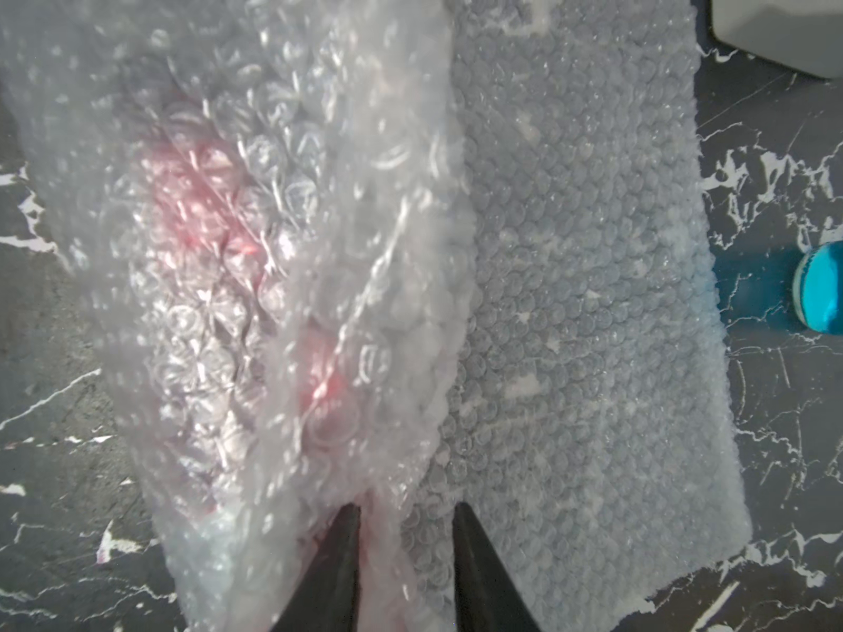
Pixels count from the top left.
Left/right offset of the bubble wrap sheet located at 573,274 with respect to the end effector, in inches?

3.1 in to the right

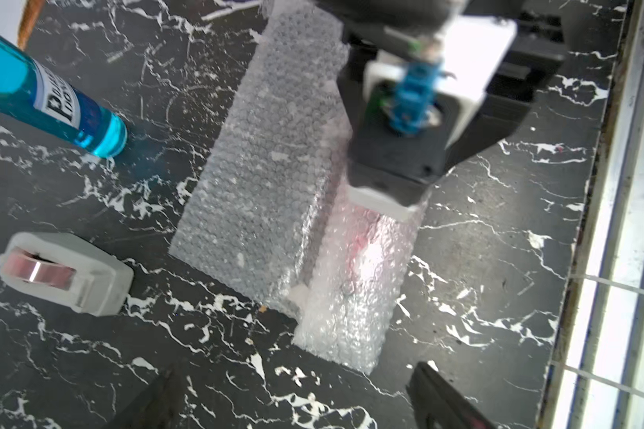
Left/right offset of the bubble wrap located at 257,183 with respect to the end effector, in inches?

1.8 in to the left

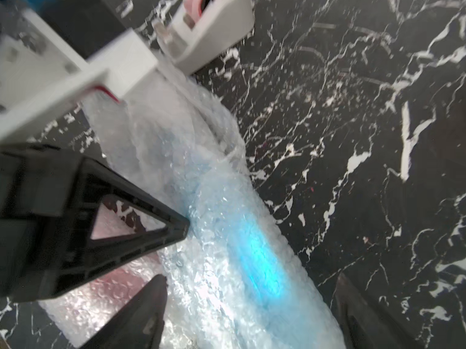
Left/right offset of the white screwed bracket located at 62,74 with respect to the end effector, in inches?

4.0 in to the left

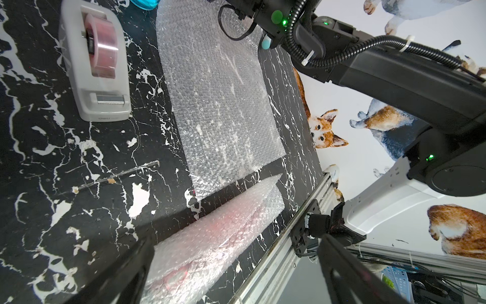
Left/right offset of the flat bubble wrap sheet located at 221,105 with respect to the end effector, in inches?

1.4 in to the left

